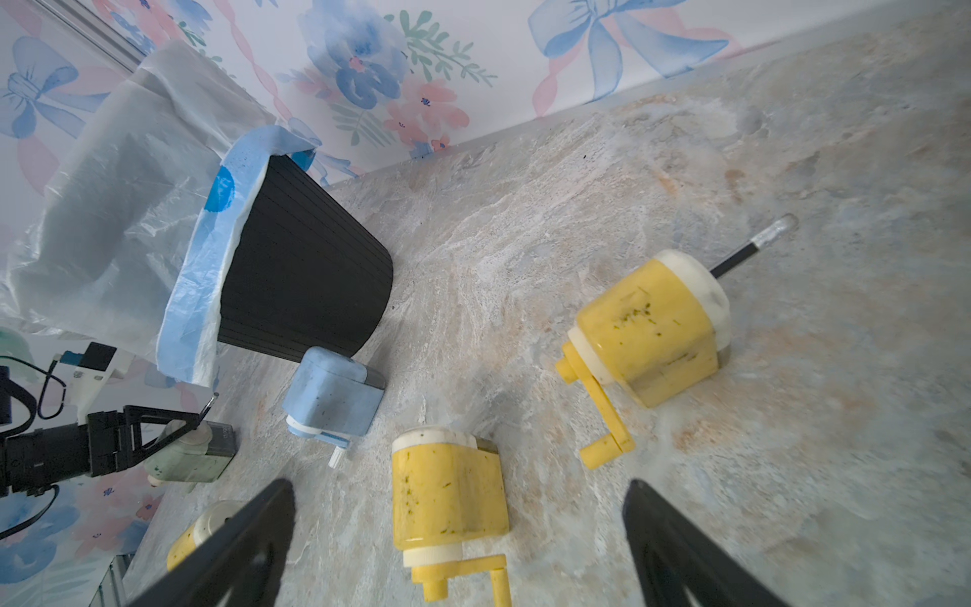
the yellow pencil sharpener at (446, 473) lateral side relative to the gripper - left
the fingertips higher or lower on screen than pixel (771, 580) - higher
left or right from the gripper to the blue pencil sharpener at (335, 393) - left
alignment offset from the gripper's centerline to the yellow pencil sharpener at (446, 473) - left by 1 centimetre, down by 9 centimetres
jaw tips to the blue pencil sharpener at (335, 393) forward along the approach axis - 19 centimetres
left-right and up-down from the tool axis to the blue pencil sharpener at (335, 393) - left by 12 centimetres / down by 13 centimetres
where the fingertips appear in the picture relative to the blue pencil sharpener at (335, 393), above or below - below
